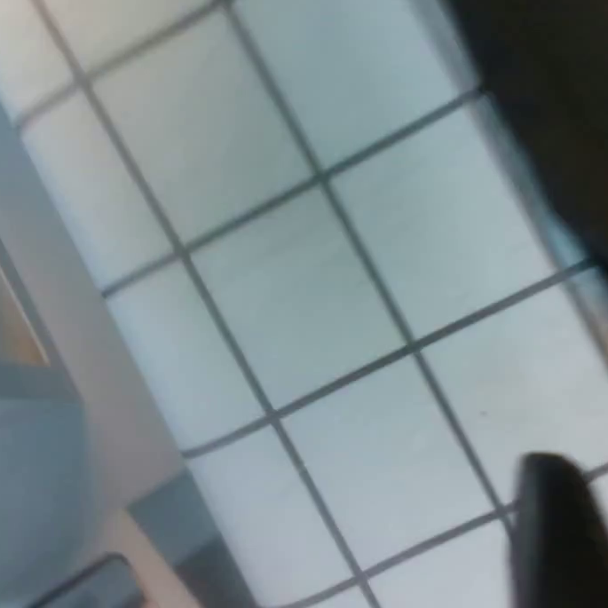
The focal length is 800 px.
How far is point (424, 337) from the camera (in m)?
0.20
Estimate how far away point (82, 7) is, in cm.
20.3
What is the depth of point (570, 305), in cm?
19.9
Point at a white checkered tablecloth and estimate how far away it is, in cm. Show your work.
Position in the image: (317, 306)
Opposite edges: (146, 379), (532, 183)
Apparent size = sqrt((532 - 146)^2 + (379 - 183)^2) = 433 px
True size: about 11.1 cm
Distance from the camera = focal length * true size / apparent size = 800 * 11.1 / 433 = 20.5 cm
